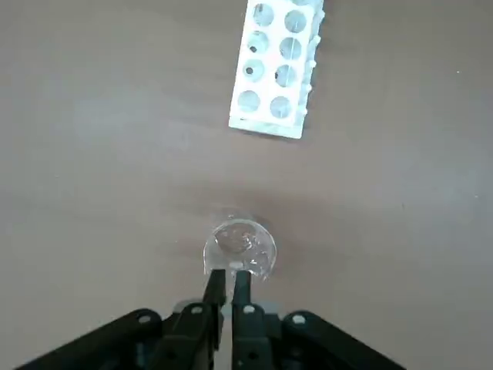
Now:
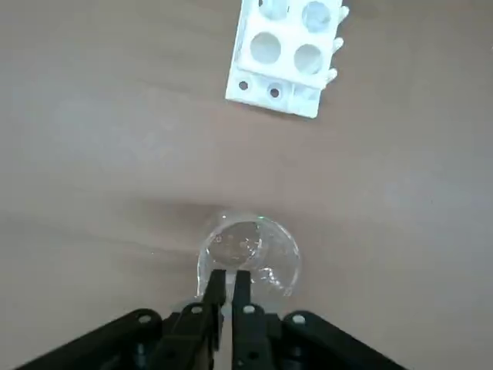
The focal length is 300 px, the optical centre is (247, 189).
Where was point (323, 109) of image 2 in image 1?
[307, 131]
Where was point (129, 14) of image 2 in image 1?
[156, 67]
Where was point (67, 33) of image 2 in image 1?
[114, 85]
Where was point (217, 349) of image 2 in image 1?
on the gripper
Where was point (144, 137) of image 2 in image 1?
[169, 158]
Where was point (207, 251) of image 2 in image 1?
[216, 241]
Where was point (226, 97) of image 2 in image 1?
[229, 125]
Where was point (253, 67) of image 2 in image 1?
[240, 115]
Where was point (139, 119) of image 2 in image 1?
[165, 145]
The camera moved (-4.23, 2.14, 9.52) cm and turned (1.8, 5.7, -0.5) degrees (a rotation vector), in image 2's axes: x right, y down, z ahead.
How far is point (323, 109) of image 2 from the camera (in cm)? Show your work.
In image 1: (307, 131)
Lens distortion: small
With the camera's turn undone = (307, 131) rotated by (-1.8, -5.7, 0.5) degrees = (277, 142)
Parallax in x = 277 - 323 = -46 px
Pixels from centre = 277 - 247 = 30 px
Depth = (focal length × move right - pixels from centre × move ahead) / parallax = (300 × (-4.23) - 30 × 9.52) / (-46) = (-1269 - 285.6) / (-46) = -1554.6 / (-46) = 33.8 cm
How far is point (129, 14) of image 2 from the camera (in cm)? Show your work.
In image 1: (156, 67)
Lens distortion: small
With the camera's turn undone = (156, 67) rotated by (-1.8, -5.7, 0.5) degrees = (125, 73)
Parallax in y = 73 - 14 = 59 px
Pixels from centre = 73 - 189 = -116 px
Depth = (focal length × move down - pixels from centre × move ahead) / parallax = (300 × 2.14 - (-116) × 9.52) / 59 = (642 - (-1104.32)) / 59 = 1746.32 / 59 = 29.6 cm
